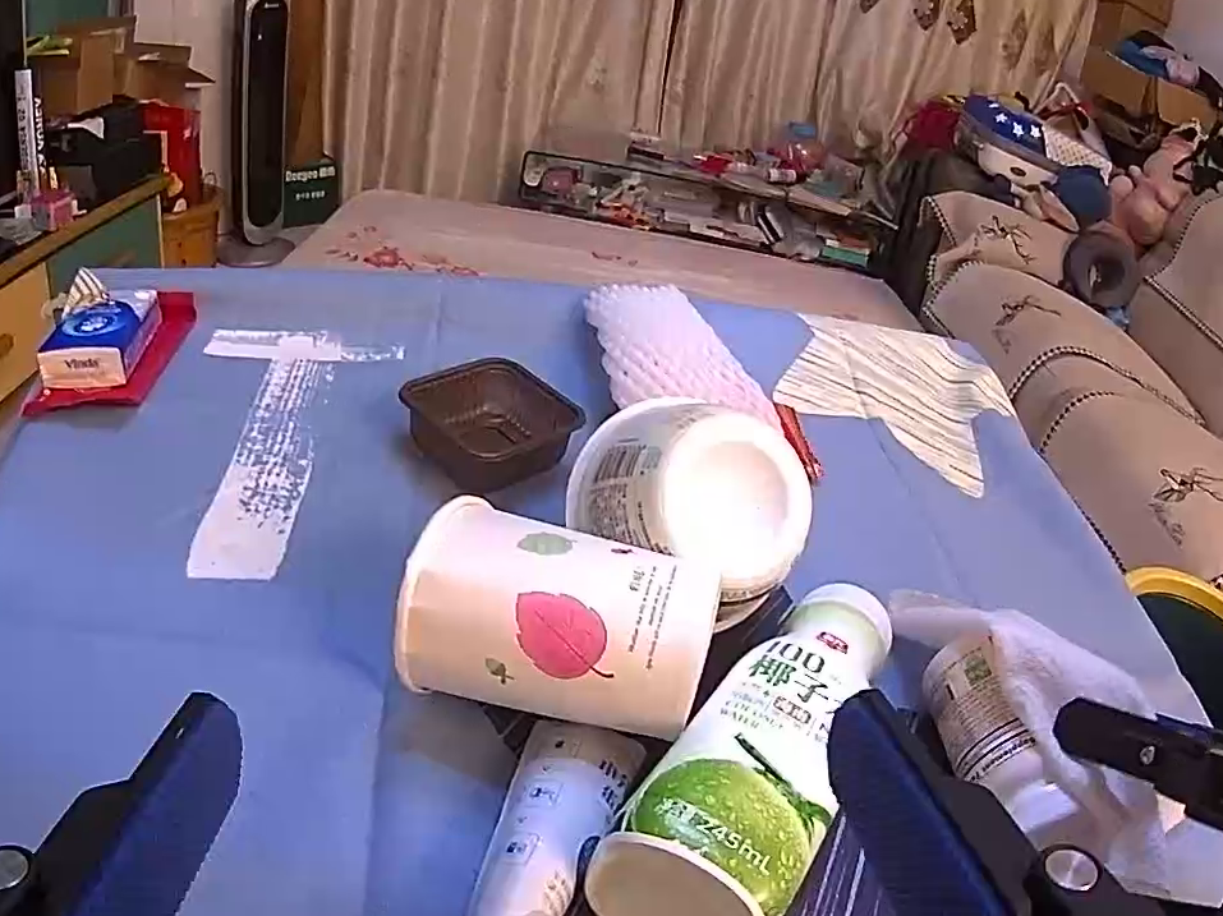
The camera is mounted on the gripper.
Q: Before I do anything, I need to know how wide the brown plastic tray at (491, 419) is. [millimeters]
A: I'd say 78mm.
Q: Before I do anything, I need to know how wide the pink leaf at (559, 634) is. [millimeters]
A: I'd say 26mm.
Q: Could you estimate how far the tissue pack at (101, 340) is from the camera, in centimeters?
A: Estimated at 37.7cm.
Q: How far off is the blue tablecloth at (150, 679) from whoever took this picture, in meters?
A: Roughly 0.254m from the viewpoint.
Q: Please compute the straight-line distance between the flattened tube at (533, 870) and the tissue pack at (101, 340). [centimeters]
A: approx 34.9cm
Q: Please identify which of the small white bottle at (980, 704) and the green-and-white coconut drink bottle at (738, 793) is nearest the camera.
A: The green-and-white coconut drink bottle is the nearer one.
